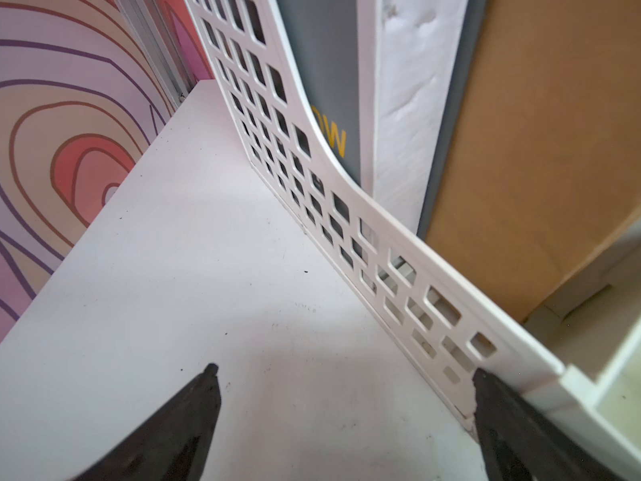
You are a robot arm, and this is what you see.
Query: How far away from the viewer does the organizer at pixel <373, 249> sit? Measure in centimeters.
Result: It's 11.8 centimeters away.
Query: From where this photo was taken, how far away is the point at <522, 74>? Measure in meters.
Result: About 0.074 meters.
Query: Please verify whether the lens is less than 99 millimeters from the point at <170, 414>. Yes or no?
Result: Yes.
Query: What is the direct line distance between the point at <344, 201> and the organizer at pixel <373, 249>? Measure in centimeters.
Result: Approximately 2.4 centimeters.
